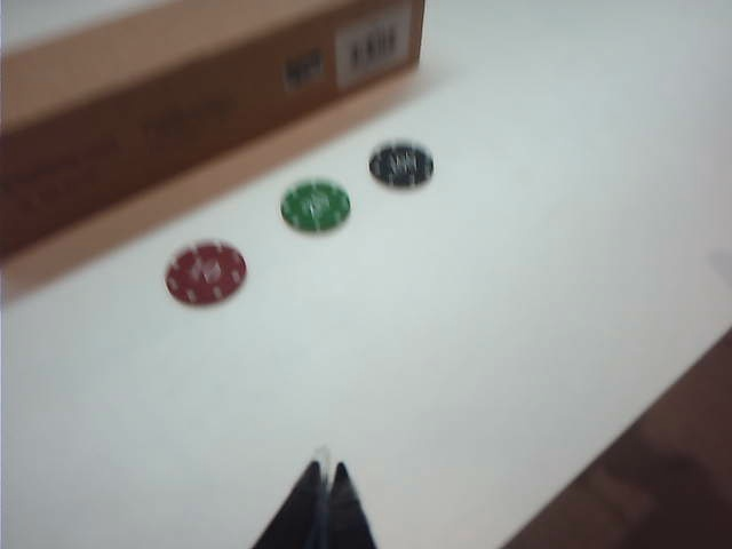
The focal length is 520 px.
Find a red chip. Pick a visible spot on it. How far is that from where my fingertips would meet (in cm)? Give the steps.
Where the fingertips would meet: at (324, 484), depth ≈ 9.5 cm
Red chip: at (206, 272), depth ≈ 26.0 cm
Ahead = object depth - fingertip depth = 26.0 - 9.5 = 16.5 cm
Right of the fingertips ≈ -7.5 cm
Down from the fingertips ≈ -4.0 cm
Straight-line distance = sqrt(ahead^2 + right^2 + down^2) = sqrt(16.5^2 + (-7.5)^2 + (-4.0)^2) = 18.6 cm
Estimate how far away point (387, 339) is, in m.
0.24
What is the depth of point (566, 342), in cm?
24.5
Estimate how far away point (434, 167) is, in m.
0.31
